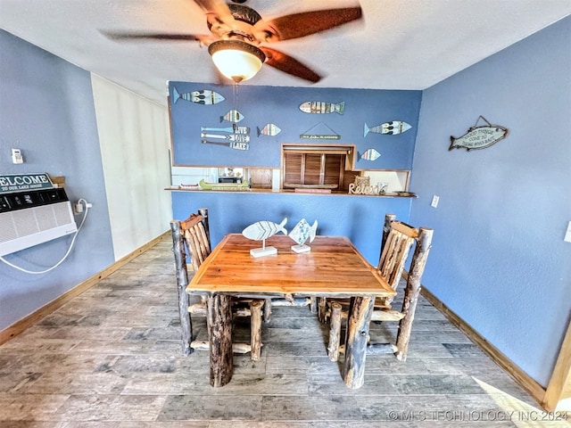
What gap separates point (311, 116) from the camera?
9.73ft

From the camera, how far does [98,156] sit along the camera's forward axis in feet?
9.23

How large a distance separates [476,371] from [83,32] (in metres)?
3.77

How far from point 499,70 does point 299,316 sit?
103 inches

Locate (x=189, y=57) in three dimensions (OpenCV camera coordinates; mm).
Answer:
(-863, -1409, 2154)

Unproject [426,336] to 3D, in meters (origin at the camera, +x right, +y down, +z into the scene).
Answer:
(1.19, 1.03, 2.01)

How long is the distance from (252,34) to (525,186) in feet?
6.72

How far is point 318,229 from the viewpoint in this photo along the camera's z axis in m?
3.07

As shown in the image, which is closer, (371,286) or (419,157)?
(371,286)

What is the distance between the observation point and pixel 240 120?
2.95 m

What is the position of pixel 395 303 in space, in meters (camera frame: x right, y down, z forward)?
(1.15, 0.94, 2.51)

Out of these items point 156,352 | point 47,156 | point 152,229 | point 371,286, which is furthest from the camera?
point 152,229

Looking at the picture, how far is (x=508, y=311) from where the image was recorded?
1718 millimetres

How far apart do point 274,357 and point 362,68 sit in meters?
2.63

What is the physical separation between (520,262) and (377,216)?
4.88 feet

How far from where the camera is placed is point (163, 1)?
139 centimetres

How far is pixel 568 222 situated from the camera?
1.38 metres

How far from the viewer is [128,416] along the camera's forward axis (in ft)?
4.34

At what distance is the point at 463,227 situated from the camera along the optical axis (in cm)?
219

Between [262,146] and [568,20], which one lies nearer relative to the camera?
[568,20]

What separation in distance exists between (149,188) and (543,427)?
481 centimetres

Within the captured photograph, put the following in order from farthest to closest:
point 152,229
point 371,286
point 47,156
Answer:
point 152,229 → point 47,156 → point 371,286

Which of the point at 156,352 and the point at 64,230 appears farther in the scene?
the point at 64,230
